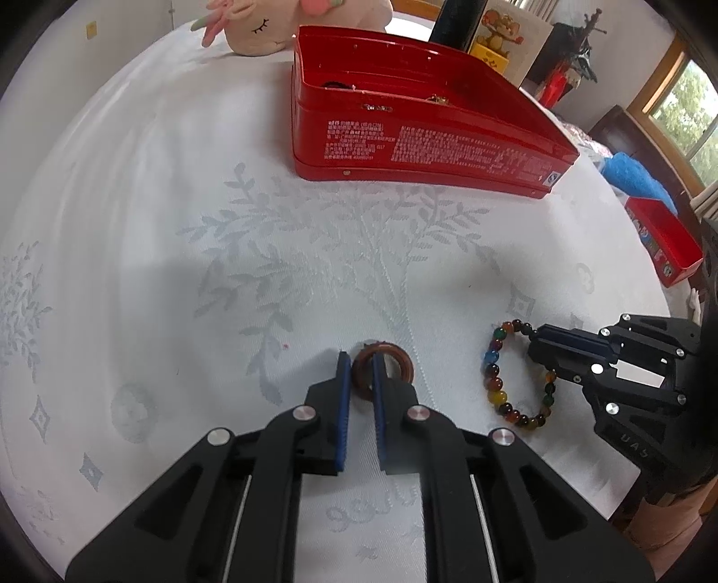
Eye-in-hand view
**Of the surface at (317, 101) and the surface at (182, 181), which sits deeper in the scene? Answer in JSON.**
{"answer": "surface at (182, 181)"}

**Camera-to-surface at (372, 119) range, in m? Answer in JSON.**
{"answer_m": 0.134}

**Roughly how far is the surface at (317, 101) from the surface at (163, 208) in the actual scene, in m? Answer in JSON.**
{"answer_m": 0.119}

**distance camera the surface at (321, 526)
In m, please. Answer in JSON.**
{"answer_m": 0.092}

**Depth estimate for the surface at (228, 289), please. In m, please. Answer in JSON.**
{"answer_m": 0.131}

